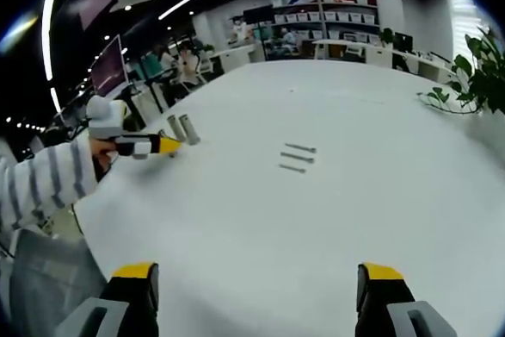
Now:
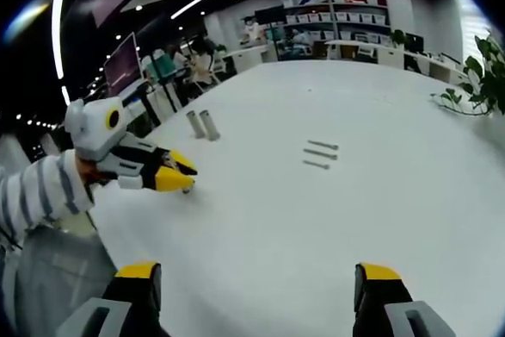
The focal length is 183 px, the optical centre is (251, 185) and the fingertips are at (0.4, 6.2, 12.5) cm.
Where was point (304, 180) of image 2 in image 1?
[279, 185]
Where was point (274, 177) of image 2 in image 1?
[251, 182]
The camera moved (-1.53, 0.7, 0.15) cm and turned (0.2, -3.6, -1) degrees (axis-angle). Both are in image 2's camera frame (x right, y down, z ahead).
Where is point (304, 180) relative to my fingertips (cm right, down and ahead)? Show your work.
Match in image 1: (279, 185)
Lens distortion: small
Corrected for the turn = (279, 185) rotated by (-0.2, 3.6, 1) degrees = (291, 186)
Disparity in x = 291 - 304 = -13 px
Pixels from centre = 291 - 251 = 40 px
Depth = (focal length * move right - pixels from centre * move ahead) / disparity = (183 * (-1.53) - 40 * 0.15) / (-13) = (-279.99 - 6) / (-13) = -285.99 / (-13) = 22.0 cm
Right of the camera = (x - centre x) * depth / focal length = (304 - 251) * 22.0 / 183 = 6.4 cm
Down from the camera = (y - centre y) * depth / focal length = (180 - 185) * 22.0 / 183 = -0.6 cm
From the fingertips = (right, down, depth) - fingertips = (6.4, -0.6, 22.0) - (0.4, 6.2, 12.5) = (6.0, -6.8, 9.5) cm
Between the fingers? no
